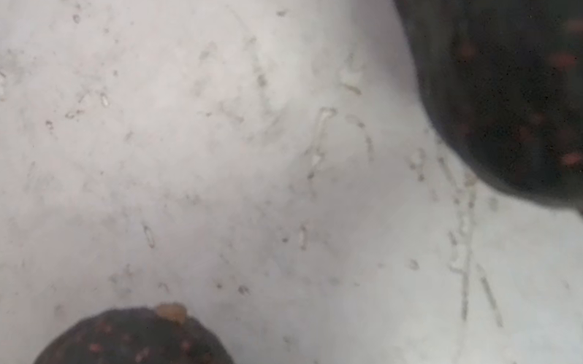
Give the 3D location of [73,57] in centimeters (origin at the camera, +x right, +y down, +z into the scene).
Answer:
(-4.6, -2.5, 9.7)

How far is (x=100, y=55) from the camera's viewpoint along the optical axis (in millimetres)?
97

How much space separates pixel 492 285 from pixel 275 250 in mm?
37

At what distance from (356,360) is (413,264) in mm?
20

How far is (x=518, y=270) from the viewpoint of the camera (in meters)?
0.103

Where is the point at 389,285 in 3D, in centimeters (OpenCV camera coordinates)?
(1.6, 1.8, 10.2)

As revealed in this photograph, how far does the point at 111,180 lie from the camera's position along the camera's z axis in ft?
0.325

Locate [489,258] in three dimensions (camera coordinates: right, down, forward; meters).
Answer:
(0.033, 0.013, 0.102)

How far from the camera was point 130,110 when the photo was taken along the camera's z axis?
9.8 cm

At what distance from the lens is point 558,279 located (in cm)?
10.3

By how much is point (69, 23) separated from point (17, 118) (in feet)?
0.076

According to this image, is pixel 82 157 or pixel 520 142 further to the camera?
pixel 82 157

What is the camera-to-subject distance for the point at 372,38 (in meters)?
0.099

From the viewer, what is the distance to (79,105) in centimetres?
9.8

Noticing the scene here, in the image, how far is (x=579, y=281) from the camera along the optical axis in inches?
4.06

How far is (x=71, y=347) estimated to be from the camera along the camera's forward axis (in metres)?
0.079

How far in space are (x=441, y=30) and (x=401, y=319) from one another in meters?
0.052

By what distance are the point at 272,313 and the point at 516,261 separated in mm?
43

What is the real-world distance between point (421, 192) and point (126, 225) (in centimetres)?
5.7

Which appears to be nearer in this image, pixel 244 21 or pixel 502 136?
pixel 502 136
